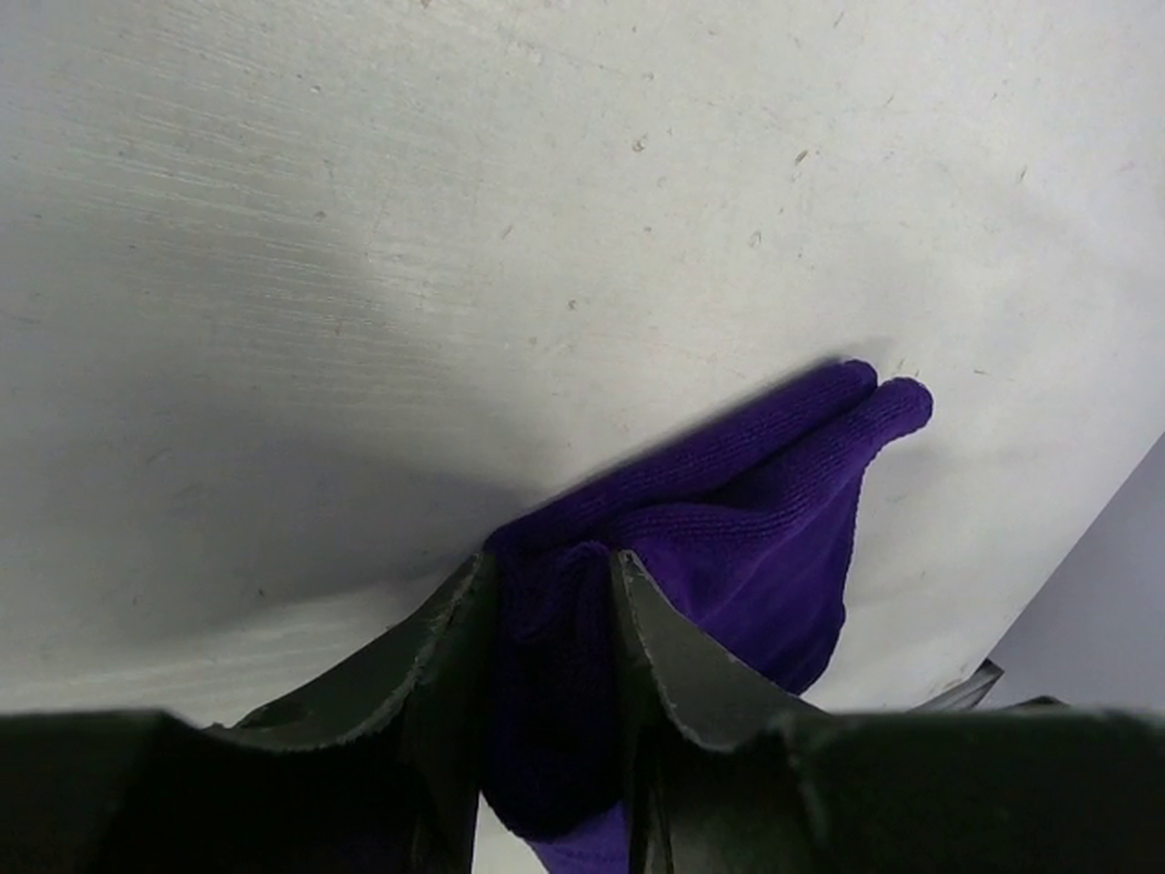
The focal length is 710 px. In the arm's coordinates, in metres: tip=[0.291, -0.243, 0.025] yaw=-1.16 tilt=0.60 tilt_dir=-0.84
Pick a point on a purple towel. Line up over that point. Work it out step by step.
Purple towel: pixel (738, 514)
Where the gripper would land: (526, 525)
Error right in the image ≈ 0.052 m
Error up in the image ≈ -0.013 m
Image right, in the arm's axes = (cos(yaw), sin(yaw)) = (cos(-1.16), sin(-1.16)) = (0.399, -0.917)
Image up, in the arm's axes = (-sin(yaw), cos(yaw)) = (0.917, 0.399)
Move = error right × image right + error up × image up = 0.052 × (0.399, -0.917) + (-0.013) × (0.917, 0.399) = (0.009, -0.053) m
Goal = tip + move = (0.291, -0.243) + (0.009, -0.053) = (0.300, -0.296) m
Length of the move = √(0.009² + (-0.053)²) = 0.054 m
Lined up already (within 0.02 m)? 0.054 ≥ 0.02, so no
